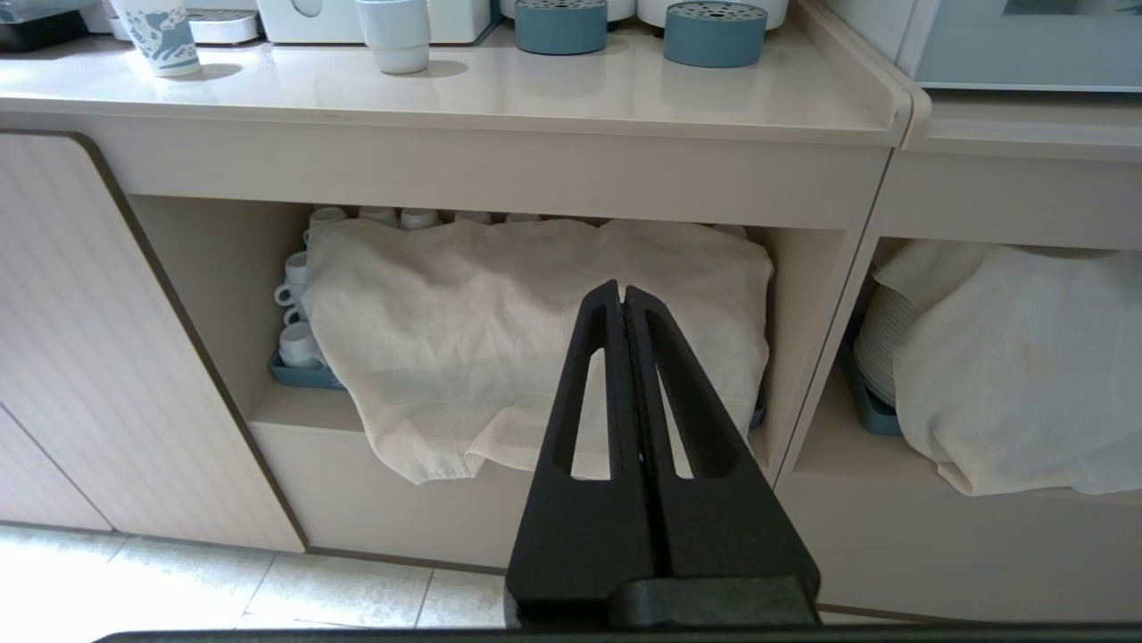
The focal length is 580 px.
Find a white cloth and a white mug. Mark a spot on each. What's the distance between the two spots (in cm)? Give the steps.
White cloth: at (442, 304), depth ≈ 88.7 cm
White mug: at (299, 351), depth ≈ 96.5 cm
Difference in the image plane ≈ 26.5 cm
Depth difference = 96.5 - 88.7 = 7.8 cm
Total distance = sqrt(difference in the image plane^2 + depth difference^2) = sqrt(26.5^2 + 7.8^2) = 27.6 cm
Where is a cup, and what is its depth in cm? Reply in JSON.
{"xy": [172, 47], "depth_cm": 66.7}
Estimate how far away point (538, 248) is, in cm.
92.0
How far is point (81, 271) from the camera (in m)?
0.769
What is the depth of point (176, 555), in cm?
119.5
